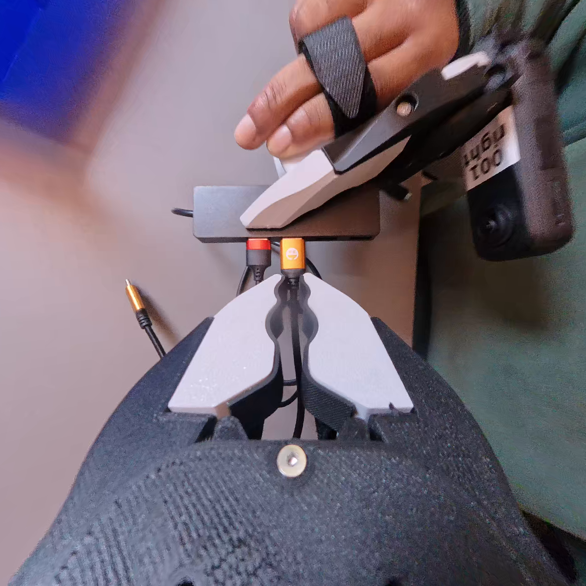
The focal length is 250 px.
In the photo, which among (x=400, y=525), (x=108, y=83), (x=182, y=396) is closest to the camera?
(x=400, y=525)

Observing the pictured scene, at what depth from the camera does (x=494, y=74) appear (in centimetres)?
11.5

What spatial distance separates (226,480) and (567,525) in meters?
0.285

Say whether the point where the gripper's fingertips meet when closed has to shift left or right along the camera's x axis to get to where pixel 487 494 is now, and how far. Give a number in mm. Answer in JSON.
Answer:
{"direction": "right", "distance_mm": 39}

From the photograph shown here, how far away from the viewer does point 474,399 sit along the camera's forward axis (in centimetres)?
22.6

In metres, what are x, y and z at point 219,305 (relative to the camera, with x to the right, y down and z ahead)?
(-0.061, 0.010, 0.205)

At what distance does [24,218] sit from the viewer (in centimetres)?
16.3

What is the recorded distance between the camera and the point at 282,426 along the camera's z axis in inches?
8.76

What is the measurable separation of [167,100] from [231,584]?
0.863 feet

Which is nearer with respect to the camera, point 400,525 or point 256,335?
point 400,525

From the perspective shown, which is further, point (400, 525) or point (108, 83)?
point (108, 83)

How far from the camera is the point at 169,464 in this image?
49 mm

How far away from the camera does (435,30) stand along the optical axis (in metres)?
0.109

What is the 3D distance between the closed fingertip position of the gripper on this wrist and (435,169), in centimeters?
26.9

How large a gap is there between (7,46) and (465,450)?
0.278 metres

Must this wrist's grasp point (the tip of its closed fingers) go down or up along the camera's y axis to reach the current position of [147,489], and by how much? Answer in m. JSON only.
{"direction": "down", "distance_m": 0.046}

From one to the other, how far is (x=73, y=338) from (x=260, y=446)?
0.189 m

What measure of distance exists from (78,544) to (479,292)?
11.40 inches

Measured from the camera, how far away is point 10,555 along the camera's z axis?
0.161 metres

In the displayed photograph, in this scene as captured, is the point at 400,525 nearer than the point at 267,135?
Yes

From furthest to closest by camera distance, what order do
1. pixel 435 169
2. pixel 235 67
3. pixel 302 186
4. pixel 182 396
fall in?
pixel 435 169 > pixel 235 67 > pixel 302 186 > pixel 182 396

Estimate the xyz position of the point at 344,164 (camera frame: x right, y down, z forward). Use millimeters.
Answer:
(23, -58, 111)

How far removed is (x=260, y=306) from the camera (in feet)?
0.328

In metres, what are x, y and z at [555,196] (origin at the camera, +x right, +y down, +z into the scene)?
(0.134, -0.049, 0.125)

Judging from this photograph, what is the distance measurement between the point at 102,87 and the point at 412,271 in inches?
12.30

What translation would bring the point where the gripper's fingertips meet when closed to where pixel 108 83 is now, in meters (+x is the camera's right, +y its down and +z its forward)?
(-0.134, -0.143, 0.034)

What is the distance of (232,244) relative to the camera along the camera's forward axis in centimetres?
20.8
